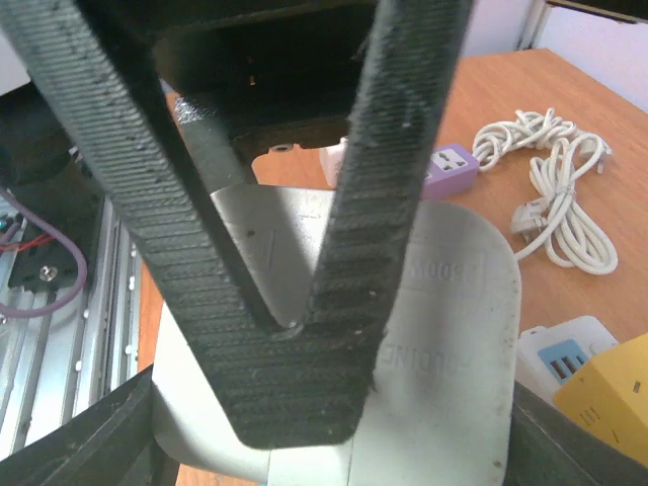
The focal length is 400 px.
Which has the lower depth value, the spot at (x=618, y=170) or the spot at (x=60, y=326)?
spot at (x=60, y=326)
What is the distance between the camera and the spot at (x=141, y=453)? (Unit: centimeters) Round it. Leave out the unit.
7
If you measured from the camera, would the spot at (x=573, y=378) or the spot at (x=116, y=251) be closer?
spot at (x=573, y=378)
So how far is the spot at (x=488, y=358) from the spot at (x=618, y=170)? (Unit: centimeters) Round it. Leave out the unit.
55
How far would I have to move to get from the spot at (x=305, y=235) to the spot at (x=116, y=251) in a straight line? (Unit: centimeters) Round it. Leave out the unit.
38
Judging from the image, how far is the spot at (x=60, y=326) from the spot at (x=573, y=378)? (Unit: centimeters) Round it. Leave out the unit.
39
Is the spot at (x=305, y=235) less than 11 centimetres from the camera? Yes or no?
Yes
